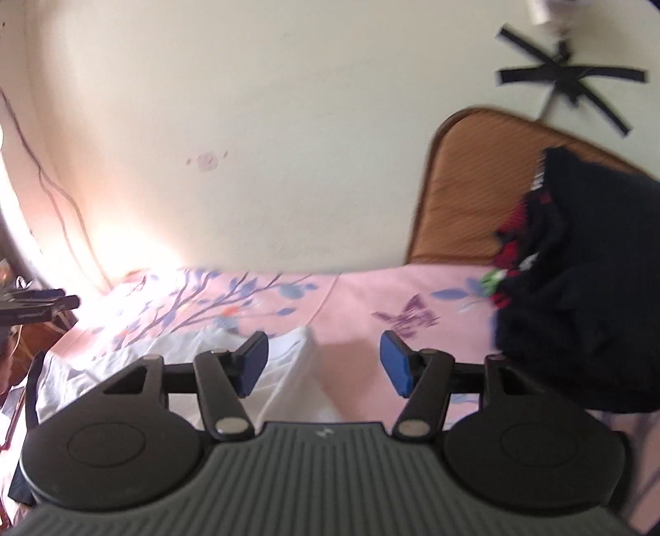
**Point to the pink bedsheet.**
(x=363, y=305)

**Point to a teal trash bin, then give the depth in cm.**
I can't see the teal trash bin here.

